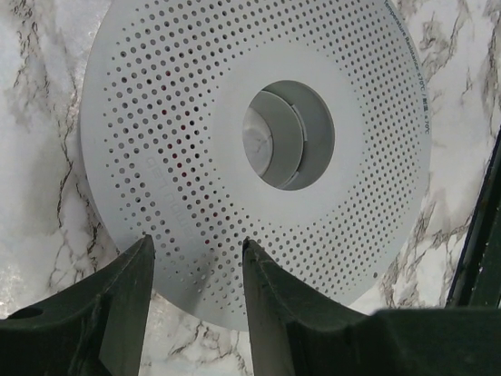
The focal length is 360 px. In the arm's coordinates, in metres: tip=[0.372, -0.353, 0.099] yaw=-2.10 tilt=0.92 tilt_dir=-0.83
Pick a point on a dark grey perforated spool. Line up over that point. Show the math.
Dark grey perforated spool: at (185, 54)
Spot straight below the gripper: (189, 245)
Error right in the picture: about -0.004 m
Error up in the picture: about 0.084 m
Picture right, in the arm's axes = (cos(yaw), sin(yaw)) = (cos(-2.10), sin(-2.10)) = (-0.505, -0.863)
Picture up, in the arm's axes = (-sin(yaw), cos(yaw)) = (0.863, -0.505)
Move = error right * picture right + error up * picture up = -0.004 * (-0.505, -0.863) + 0.084 * (0.863, -0.505) = (0.075, -0.039) m
New position = tip + move = (0.372, -0.353) + (0.075, -0.039) = (0.447, -0.392) m
Length of the move = sqrt(0.075^2 + (-0.039)^2) = 0.085 m
Already lined up (within 0.02 m)? 0.085 >= 0.02, so no
